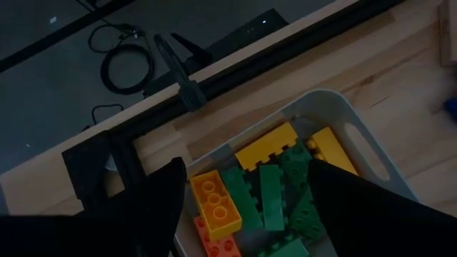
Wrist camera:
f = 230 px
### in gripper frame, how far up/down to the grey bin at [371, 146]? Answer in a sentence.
The TCP, moving up or down in the gripper frame to center on the grey bin at [371, 146], needs to go 20 millimetres down.

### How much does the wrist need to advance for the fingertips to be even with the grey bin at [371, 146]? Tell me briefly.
Looks like 74 millimetres.

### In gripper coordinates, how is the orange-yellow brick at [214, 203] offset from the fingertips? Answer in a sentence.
Go 25 millimetres left, 86 millimetres down and 88 millimetres forward.

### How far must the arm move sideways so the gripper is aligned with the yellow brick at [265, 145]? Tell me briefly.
Looks like 26 millimetres right.

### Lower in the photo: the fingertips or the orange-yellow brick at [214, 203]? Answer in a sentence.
In the photo, the orange-yellow brick at [214, 203] appears lower than the fingertips.

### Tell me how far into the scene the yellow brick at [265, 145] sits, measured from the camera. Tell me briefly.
233 millimetres or so.

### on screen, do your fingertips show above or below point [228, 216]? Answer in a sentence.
In the image, the fingertips are above point [228, 216].

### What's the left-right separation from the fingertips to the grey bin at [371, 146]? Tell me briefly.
Should be 104 millimetres right.

